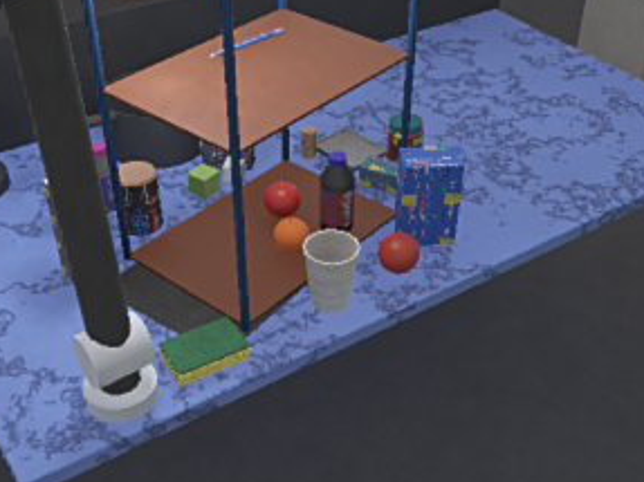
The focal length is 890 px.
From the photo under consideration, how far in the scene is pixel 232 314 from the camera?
53.87 inches

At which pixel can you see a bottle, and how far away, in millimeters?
[337, 193], 1487 millimeters

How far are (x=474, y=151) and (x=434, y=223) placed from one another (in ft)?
1.09

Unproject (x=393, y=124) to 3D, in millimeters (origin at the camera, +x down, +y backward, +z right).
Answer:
(-214, -1644, 133)

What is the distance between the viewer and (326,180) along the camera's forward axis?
1.49 m

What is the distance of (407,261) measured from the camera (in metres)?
1.43

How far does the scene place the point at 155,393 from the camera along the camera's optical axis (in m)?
1.22

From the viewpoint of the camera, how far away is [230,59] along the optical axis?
3.540ft

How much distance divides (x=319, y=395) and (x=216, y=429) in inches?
10.31

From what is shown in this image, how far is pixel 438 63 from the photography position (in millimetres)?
2083

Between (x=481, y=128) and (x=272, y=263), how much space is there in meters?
0.62

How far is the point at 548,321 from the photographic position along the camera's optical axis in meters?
2.37

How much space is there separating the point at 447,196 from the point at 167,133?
54.8 centimetres

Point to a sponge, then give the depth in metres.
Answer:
(205, 350), 1.274 metres

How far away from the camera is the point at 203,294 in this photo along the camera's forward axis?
1406 millimetres

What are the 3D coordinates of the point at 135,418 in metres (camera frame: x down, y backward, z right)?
(0.240, -1.203, -0.251)

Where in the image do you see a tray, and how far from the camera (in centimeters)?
[351, 144], 178.4 centimeters
